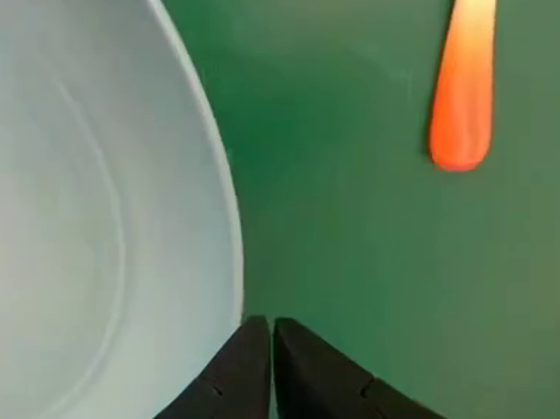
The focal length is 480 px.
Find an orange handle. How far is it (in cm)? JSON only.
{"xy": [462, 118], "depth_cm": 13.9}
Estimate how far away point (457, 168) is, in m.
0.15
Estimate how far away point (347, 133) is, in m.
0.14
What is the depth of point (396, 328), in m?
0.18
